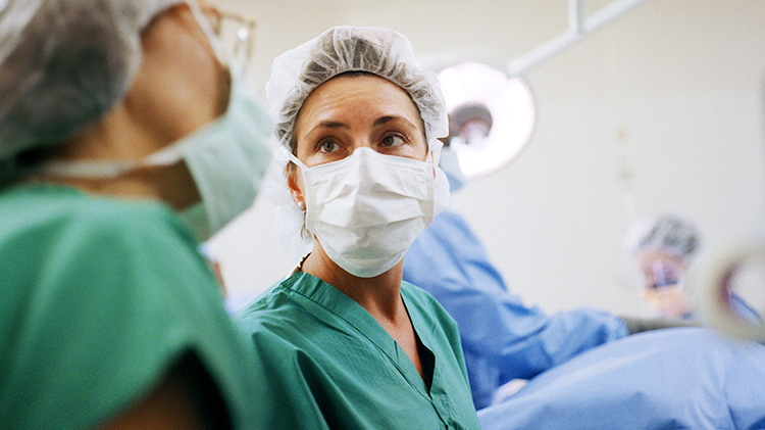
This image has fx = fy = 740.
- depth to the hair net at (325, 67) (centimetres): 78
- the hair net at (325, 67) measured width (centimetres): 22
